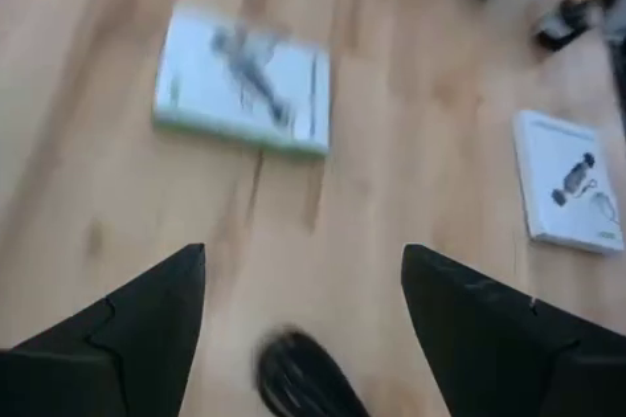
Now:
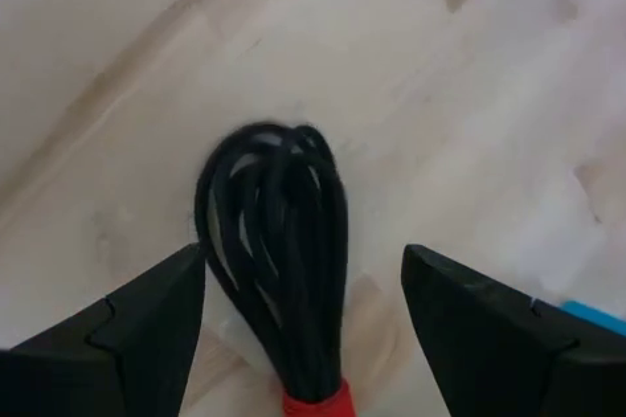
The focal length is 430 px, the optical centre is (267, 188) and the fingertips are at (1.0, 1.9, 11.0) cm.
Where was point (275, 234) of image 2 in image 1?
[305, 388]
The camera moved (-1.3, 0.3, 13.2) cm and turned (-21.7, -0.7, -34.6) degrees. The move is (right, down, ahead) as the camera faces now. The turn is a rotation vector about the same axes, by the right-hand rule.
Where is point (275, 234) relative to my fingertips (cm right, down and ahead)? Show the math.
Same point in image 1: (305, 388)
Lens distortion: small, but there's too little parallax to triangulate reliably
Estimated depth ≈ 11.1 cm
Right of the camera = (x - centre x) * depth / focal length = (275 - 267) * 11.1 / 430 = 0.2 cm
Down from the camera = (y - centre y) * depth / focal length = (234 - 188) * 11.1 / 430 = 1.2 cm
From the fingertips = (right, down, depth) - fingertips = (0.2, 1.2, 11.1) - (1.0, 1.9, 11.0) = (-0.8, -0.7, 0.1) cm
Is that point where the fingertips would close? yes
